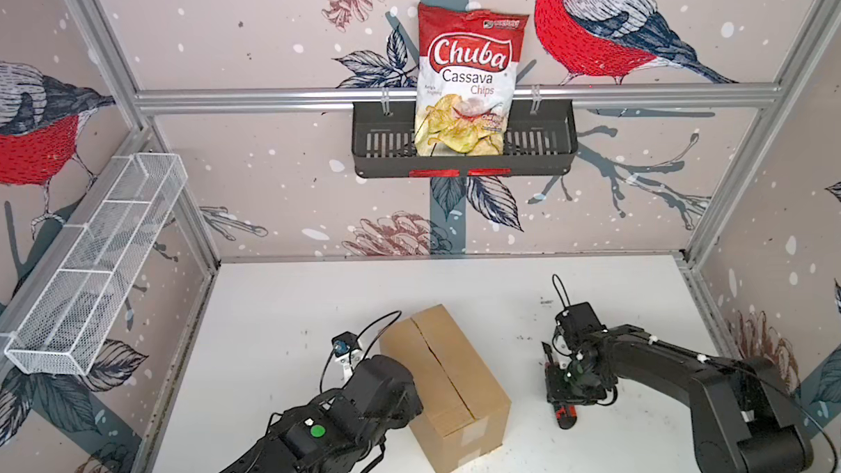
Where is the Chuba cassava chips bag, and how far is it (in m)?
(453, 121), 0.890 m
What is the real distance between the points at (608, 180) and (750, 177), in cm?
28.3
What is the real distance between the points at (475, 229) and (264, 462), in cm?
84.4
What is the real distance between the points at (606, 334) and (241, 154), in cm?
81.5
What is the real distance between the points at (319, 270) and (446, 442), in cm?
64.4
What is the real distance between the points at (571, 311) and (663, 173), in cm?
49.6
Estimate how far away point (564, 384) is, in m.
0.880
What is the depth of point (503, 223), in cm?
122.1
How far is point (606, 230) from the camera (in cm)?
123.0
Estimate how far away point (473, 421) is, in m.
0.785
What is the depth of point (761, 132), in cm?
99.3
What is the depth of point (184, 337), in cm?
115.5
